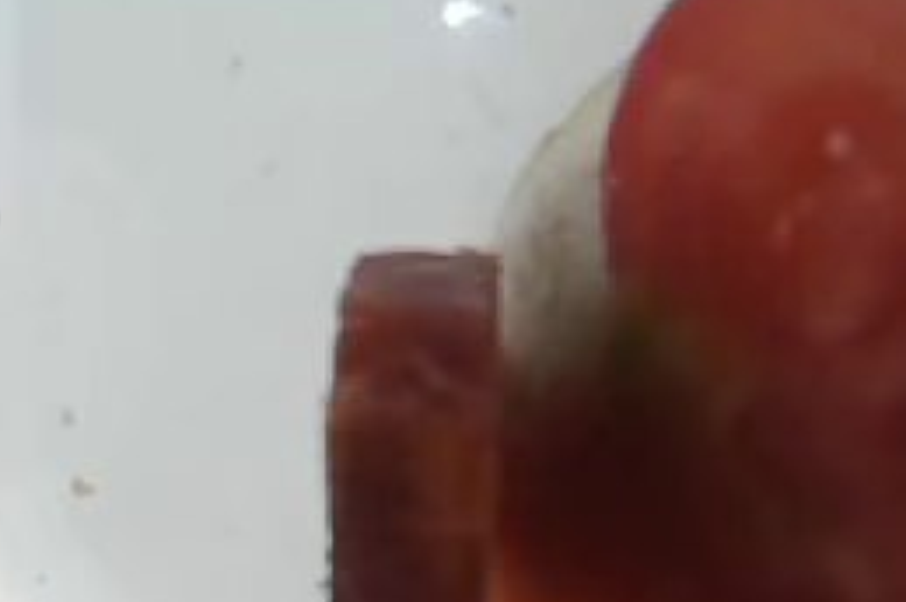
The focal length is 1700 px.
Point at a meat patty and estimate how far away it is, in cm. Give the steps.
Position in the image: (418, 512)
Opposite edges: (330, 512), (491, 512)
Size in pixels = 491 − 330 = 161 px
Physical size ≈ 1.1 cm
Distance = focal length × physical size / size in pixels = 1700 × 1.1 / 161 = 11.6 cm
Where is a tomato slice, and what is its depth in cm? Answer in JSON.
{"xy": [900, 421], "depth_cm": 13.4}
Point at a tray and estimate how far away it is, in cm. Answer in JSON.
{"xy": [292, 22], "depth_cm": 19.0}
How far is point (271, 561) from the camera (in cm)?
22.4
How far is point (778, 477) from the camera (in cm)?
14.4
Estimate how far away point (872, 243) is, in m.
0.129
